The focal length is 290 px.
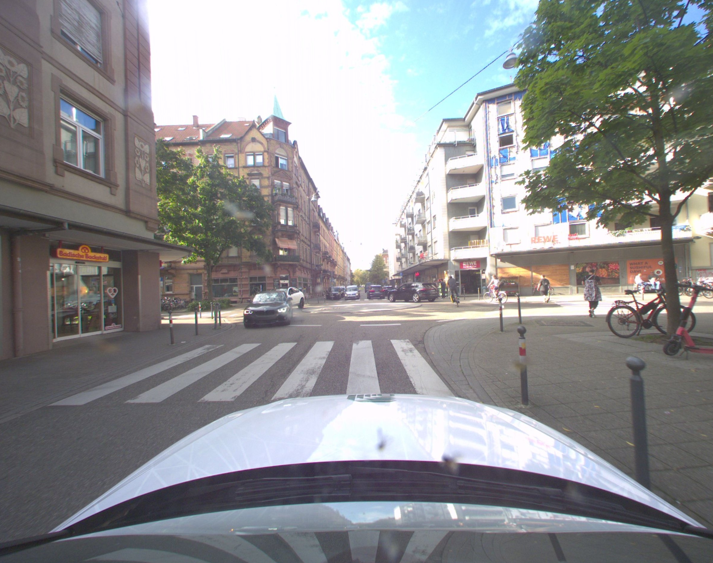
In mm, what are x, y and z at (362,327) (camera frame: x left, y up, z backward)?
(-237, -1585, -10255)

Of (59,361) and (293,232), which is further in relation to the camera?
(293,232)

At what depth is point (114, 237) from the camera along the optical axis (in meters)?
8.56

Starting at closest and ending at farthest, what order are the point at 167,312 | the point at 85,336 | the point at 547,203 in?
1. the point at 547,203
2. the point at 167,312
3. the point at 85,336

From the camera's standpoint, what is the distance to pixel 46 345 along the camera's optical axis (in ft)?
24.9

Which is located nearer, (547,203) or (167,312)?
(547,203)

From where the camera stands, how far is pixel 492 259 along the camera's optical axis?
24.9 metres

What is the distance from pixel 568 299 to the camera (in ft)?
59.1

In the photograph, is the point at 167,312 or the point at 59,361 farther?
the point at 167,312

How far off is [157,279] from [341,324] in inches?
291

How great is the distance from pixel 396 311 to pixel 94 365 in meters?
11.9

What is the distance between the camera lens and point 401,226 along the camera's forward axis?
5187 cm

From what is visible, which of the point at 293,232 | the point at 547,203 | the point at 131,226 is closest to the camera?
the point at 547,203

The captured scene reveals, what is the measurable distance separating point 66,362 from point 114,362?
107 centimetres

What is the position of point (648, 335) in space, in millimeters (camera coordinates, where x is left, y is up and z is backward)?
(-6036, -1094, -5758)

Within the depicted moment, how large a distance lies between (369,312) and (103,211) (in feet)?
37.0

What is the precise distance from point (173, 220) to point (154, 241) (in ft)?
34.0

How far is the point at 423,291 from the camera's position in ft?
71.8

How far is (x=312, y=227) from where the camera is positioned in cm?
4777

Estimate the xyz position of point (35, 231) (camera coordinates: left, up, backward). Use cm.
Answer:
(753, 117, -716)

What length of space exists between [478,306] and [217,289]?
2850 cm

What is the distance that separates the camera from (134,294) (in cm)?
1070

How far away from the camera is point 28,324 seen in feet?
23.9
